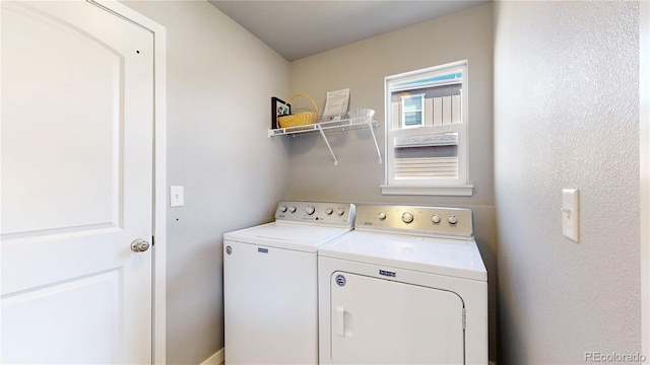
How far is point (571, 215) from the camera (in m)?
0.533
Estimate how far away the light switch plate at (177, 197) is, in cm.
142.3
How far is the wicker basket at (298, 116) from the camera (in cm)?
208.0
